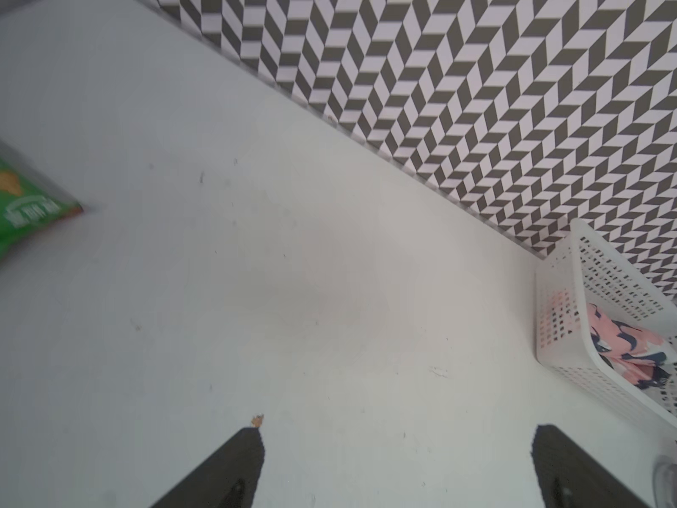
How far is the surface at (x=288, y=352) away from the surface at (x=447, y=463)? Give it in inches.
8.0 inches

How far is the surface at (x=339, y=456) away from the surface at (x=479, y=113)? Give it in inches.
17.4 inches

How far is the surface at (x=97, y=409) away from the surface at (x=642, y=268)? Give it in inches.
33.6 inches

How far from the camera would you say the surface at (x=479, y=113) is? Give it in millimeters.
398 millimeters

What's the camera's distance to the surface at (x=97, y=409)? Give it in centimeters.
21.4 centimeters

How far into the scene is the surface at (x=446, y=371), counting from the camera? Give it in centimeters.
33.1 centimeters

